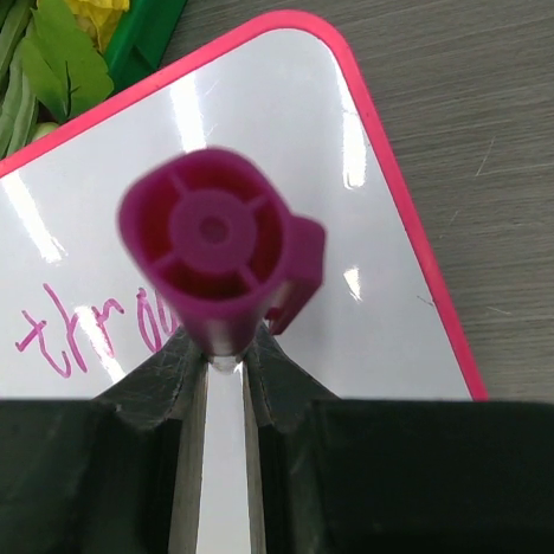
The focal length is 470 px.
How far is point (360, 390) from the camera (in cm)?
18.5
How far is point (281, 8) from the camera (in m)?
0.35
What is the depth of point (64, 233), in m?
0.19
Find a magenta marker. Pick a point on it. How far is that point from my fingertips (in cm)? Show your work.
Where the fingertips would meet: pixel (225, 325), depth ≈ 14.9 cm
Magenta marker: pixel (214, 252), depth ≈ 6.6 cm
Forward = object depth - fingertip depth = 6.6 - 14.9 = -8.3 cm
Right of the fingertips ≈ 0.0 cm
Down from the fingertips ≈ -2.0 cm
Distance = sqrt(forward^2 + right^2 + down^2) = sqrt((-8.3)^2 + 0.0^2 + (-2.0)^2) = 8.5 cm
